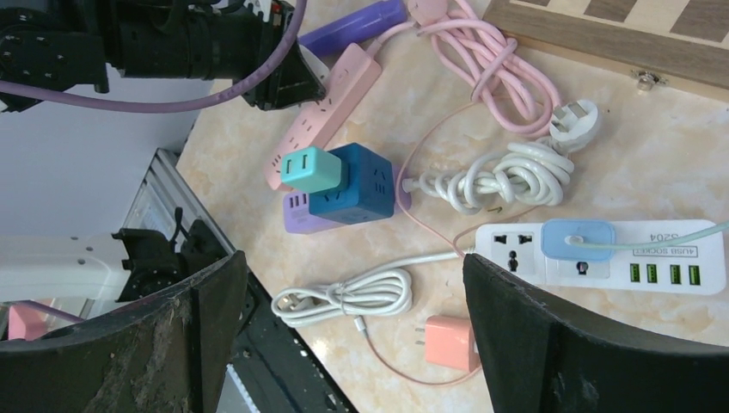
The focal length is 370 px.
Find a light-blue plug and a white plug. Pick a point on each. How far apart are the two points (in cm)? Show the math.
Light-blue plug: pixel (315, 174), depth ≈ 29.4 cm
White plug: pixel (575, 118), depth ≈ 27.2 cm
Gap across the image ≈ 19.9 cm
Depth gap = 29.4 - 27.2 = 2.2 cm
Total distance = √(gap across the image² + depth gap²) = √(19.9² + 2.2²) = 20.0 cm
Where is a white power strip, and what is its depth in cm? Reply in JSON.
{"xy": [682, 268], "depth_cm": 24.2}
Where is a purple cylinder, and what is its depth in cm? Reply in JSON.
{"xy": [360, 26], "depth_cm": 42.4}
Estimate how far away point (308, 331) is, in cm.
45.6
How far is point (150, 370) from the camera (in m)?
0.08
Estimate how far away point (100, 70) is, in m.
0.26
